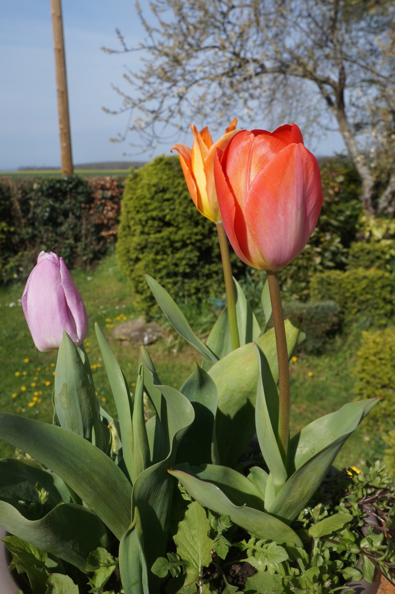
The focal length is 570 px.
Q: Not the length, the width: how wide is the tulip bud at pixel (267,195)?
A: approx. 5.1 centimetres
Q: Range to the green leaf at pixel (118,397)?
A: approx. 34.2 centimetres
